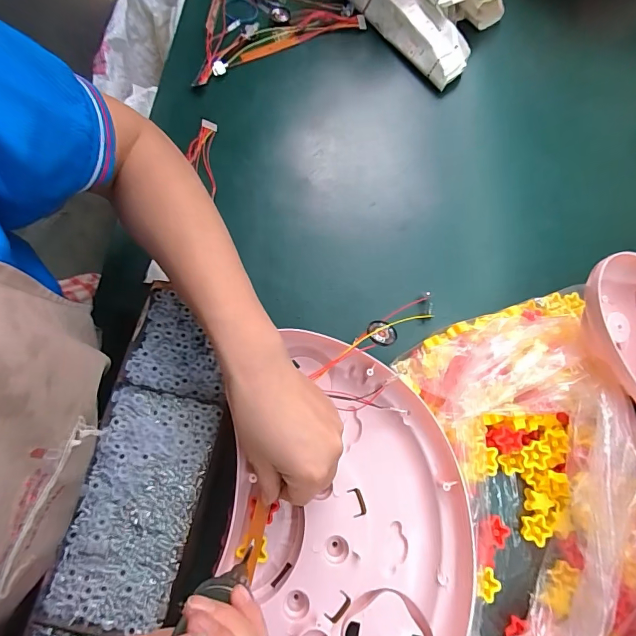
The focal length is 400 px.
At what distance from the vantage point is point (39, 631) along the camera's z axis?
32.0 centimetres

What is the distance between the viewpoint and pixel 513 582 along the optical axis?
1.225 feet

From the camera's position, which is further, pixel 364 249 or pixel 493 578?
pixel 364 249

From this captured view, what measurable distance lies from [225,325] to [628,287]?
37.7 centimetres

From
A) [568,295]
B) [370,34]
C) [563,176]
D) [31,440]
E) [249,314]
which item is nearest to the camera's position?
[31,440]

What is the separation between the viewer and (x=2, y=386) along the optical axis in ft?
0.689

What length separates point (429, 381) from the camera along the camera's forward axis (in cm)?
38.1

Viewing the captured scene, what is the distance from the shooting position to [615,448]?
33.2 centimetres

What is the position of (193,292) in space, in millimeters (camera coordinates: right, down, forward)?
(-90, -20, 296)

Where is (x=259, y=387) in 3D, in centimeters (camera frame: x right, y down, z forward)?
(-4.1, 4.8, 28.5)

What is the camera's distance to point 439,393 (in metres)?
0.375

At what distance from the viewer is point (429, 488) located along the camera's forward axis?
346 millimetres

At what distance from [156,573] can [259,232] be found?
334 millimetres

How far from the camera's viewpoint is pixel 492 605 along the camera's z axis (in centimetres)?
36.6

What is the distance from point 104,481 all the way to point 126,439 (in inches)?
1.47

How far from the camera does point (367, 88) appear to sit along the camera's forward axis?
50.8 cm

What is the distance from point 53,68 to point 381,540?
0.418 metres

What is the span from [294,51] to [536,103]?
0.317 metres

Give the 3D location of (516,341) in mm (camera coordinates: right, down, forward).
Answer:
(183, 20, 360)

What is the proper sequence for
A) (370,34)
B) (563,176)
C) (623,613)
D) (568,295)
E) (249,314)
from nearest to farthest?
(249,314) → (623,613) → (568,295) → (563,176) → (370,34)

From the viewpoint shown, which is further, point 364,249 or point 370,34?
point 370,34

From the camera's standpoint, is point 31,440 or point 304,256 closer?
point 31,440

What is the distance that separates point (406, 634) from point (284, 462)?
0.615ft
